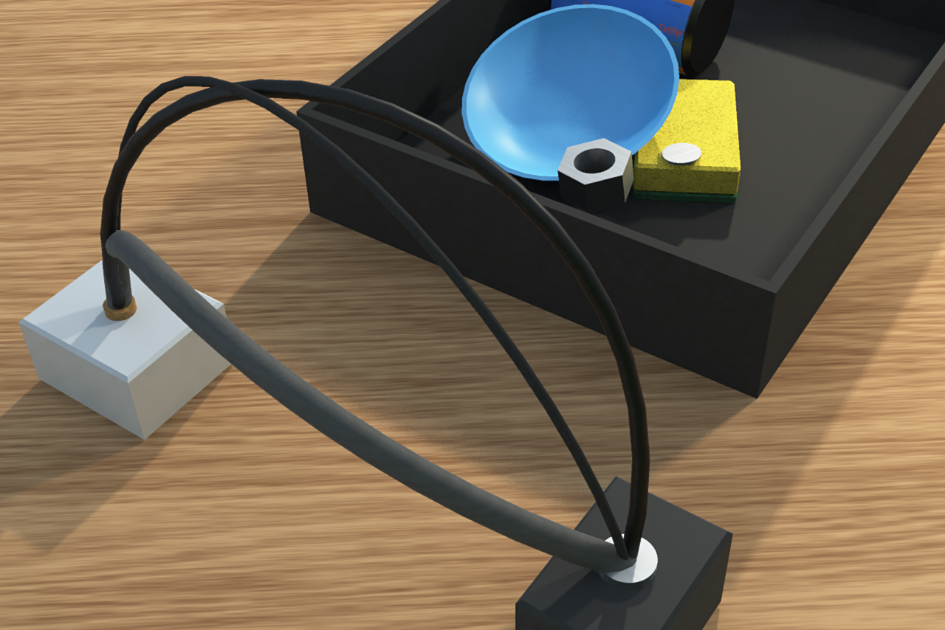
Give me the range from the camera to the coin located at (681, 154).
801 mm.
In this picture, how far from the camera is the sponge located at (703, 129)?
826 mm.
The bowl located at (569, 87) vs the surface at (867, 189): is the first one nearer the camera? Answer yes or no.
No.
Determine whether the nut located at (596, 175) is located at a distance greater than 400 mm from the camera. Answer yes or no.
Yes.
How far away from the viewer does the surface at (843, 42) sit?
945 mm.
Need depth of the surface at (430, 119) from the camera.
888 mm.
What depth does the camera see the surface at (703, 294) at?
675 mm.
